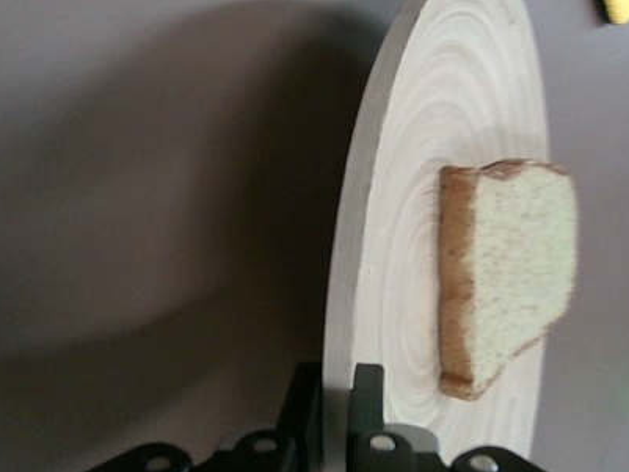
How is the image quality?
Slightly soft and grainy, with a dark shadow
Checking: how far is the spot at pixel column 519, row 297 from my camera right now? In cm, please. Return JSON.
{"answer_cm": 28.7}
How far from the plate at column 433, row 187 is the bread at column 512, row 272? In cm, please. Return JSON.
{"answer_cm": 6.6}
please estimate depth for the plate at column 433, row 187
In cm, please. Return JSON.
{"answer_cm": 24.5}
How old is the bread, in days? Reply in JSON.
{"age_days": null, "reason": "can't tell from the photo"}
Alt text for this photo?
A slice of bread rests on a pale round board with a wood-grain pattern, its edge held between black gripper jaws.
